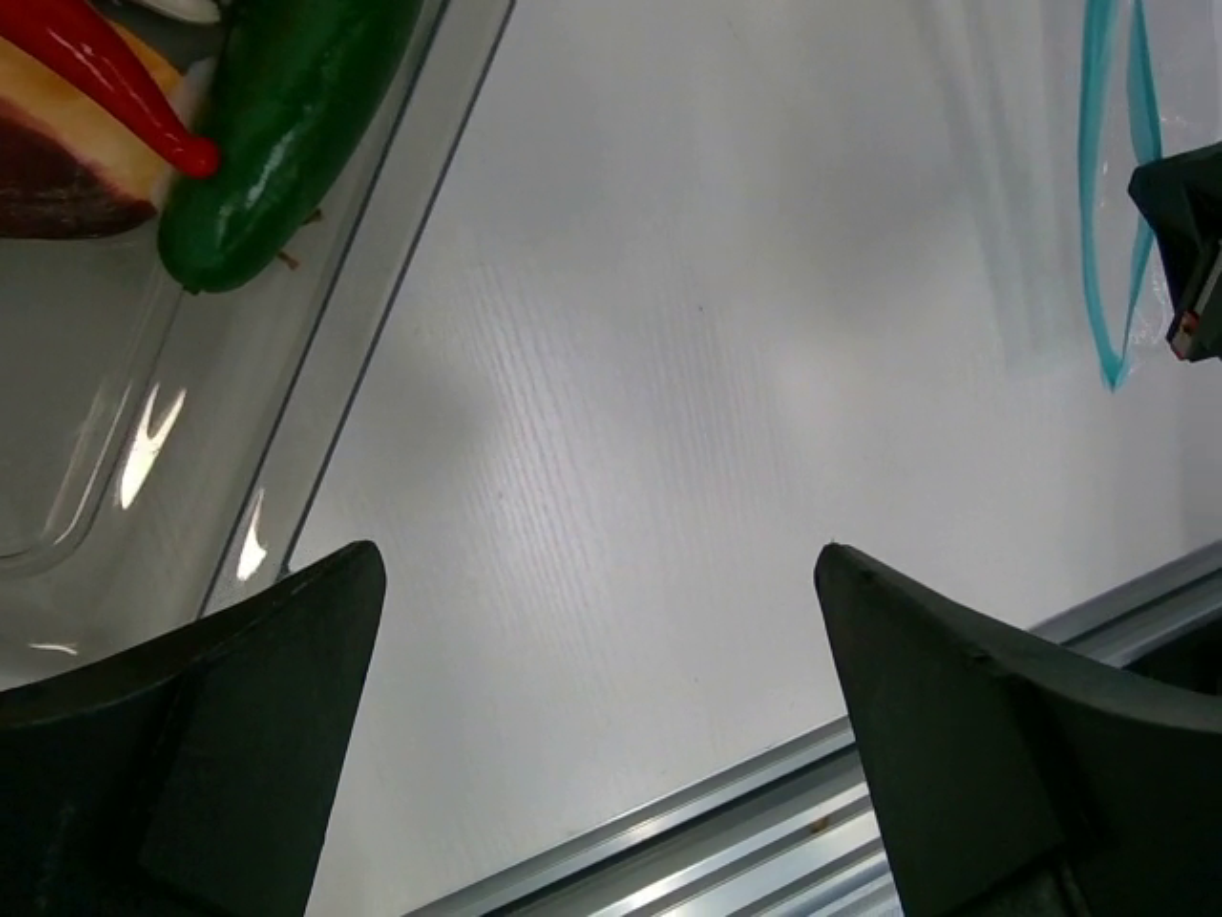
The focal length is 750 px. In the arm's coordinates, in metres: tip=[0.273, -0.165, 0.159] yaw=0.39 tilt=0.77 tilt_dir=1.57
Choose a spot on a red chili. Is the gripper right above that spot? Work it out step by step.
Red chili: pixel (62, 33)
Spot straight below the gripper: (473, 455)
Offset right in the picture: about -0.105 m
Offset up in the picture: about 0.112 m
Picture right, in the arm's axes = (cos(yaw), sin(yaw)) = (cos(0.39), sin(0.39)) = (0.925, 0.380)
Picture up, in the arm's axes = (-sin(yaw), cos(yaw)) = (-0.380, 0.925)
Move = offset right * picture right + offset up * picture up = -0.105 * (0.925, 0.380) + 0.112 * (-0.380, 0.925) = (-0.140, 0.064) m
Goal = tip + move = (0.273, -0.165) + (-0.140, 0.064) = (0.133, -0.101) m
Length of the move = sqrt((-0.140)^2 + 0.064^2) = 0.154 m
Lined up (within 0.02 m)? 0.154 >= 0.02, so no
